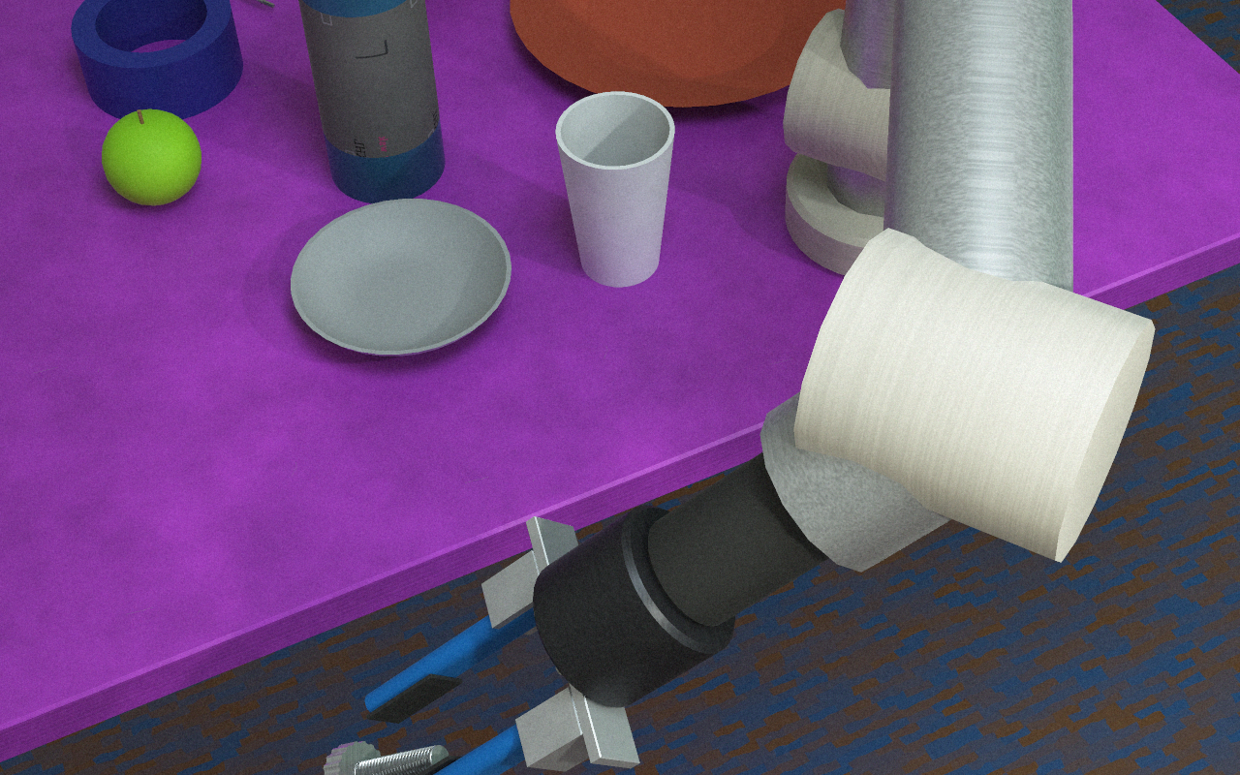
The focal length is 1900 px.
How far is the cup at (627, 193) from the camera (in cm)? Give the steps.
True size: about 11.8 cm
Opposite edges: (607, 92), (645, 279)
Size in pixels = sqrt((645 - 607)^2 + (279 - 92)^2) = 191 px
Distance = focal length * true size / size in pixels = 1900 * 11.8 / 191 = 117.4 cm
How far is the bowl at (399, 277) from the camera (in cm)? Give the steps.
True size: about 13.4 cm
Opposite edges: (291, 277), (510, 277)
Size in pixels = 510 - 291 = 219 px
Distance = focal length * true size / size in pixels = 1900 * 13.4 / 219 = 116.3 cm
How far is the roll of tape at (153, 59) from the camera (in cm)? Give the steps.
True size: about 10.8 cm
Opposite edges: (78, 59), (241, 59)
Size in pixels = 241 - 78 = 163 px
Distance = focal length * true size / size in pixels = 1900 * 10.8 / 163 = 125.9 cm
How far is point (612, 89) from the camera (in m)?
1.280
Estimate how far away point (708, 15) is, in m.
1.354
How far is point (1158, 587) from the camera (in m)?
2.028
